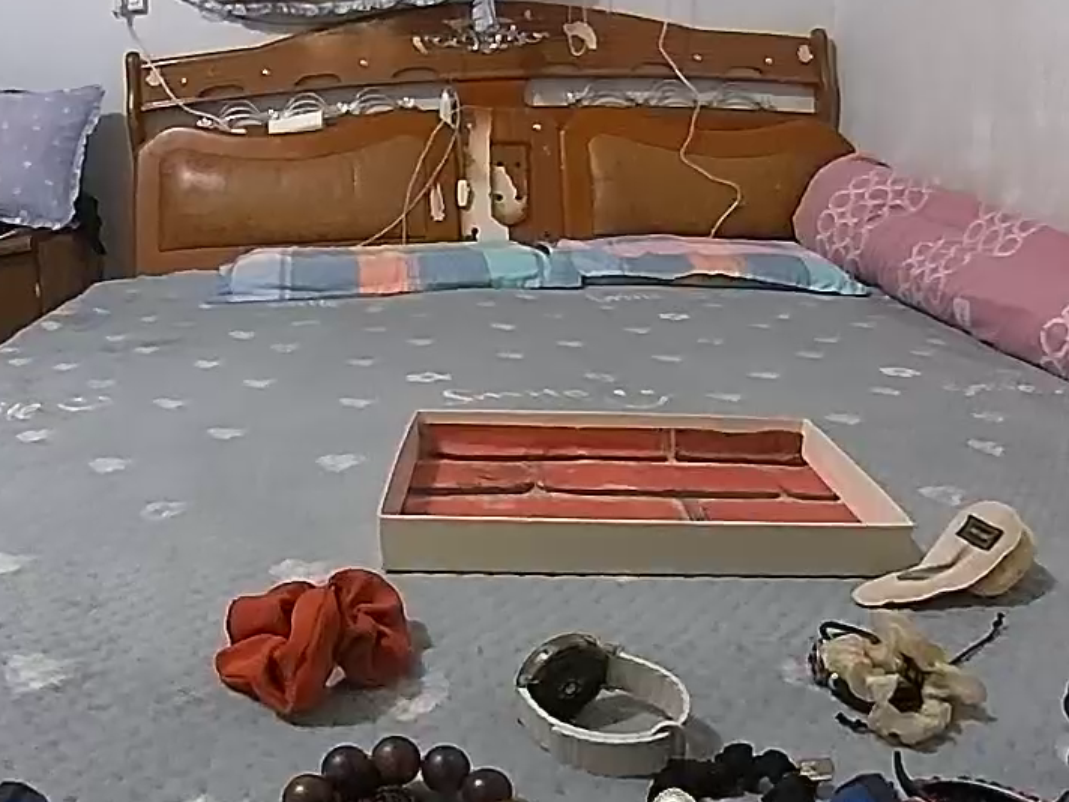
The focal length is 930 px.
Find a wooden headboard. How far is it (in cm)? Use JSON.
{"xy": [482, 153], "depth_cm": 203.3}
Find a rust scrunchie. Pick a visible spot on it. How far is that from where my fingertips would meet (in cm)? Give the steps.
Where the fingertips would meet: at (433, 772), depth ≈ 13.1 cm
Rust scrunchie: at (310, 637), depth ≈ 40.1 cm
Ahead = object depth − fingertip depth = 40.1 − 13.1 = 27.0 cm
Right of the fingertips ≈ -5.4 cm
Down from the fingertips ≈ 1.2 cm
Distance = √(ahead² + right² + down²) = √(27.0² + (-5.4)² + 1.2²) = 27.6 cm
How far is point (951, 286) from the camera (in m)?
1.354
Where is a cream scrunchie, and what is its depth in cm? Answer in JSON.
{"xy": [903, 682], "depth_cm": 39.0}
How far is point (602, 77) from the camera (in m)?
2.062
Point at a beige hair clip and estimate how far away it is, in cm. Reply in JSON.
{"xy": [955, 559], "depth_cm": 49.5}
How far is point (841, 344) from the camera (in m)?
1.213
